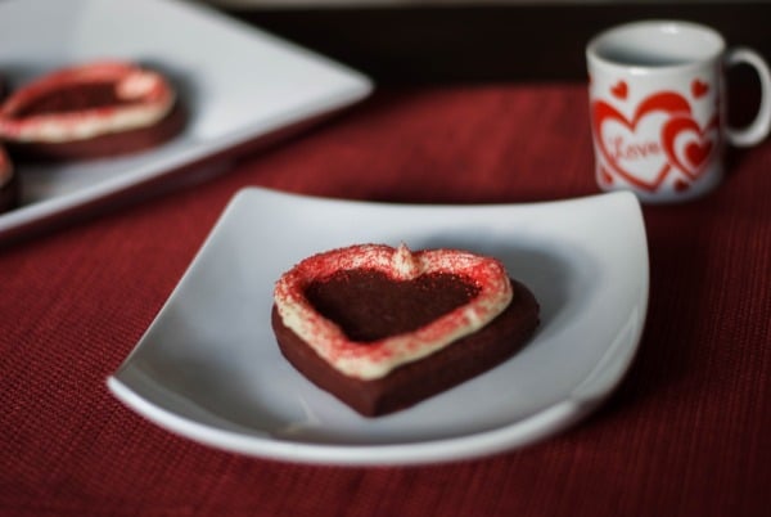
**2in of clearance, enough for the mug handle? Answer in JSON.**
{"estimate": true}

**In this image, is the white ceramic mug narrower than 1in? Answer in JSON.**
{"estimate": false}

**how long is the mug handle actually, not in the image
Report lengths in inches. Answer in JSON.**
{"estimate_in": 1.5}

**What is the real-world size of the heart-shaped cookie with white icing seen at (x=398, y=322) at its longest, in inches? Answer in JSON.**
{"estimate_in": 3.3}

**Please estimate how far the white square plate seen at (x=478, y=416) lies from the white ceramic mug seen at (x=666, y=108). Report lengths in inches. Answer in JSON.**
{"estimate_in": 6.6}

**Give me the range from the camera to the heart-shaped cookie with white icing seen at (x=398, y=322). Report lengths in inches. Answer in JSON.**
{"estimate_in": 20.9}

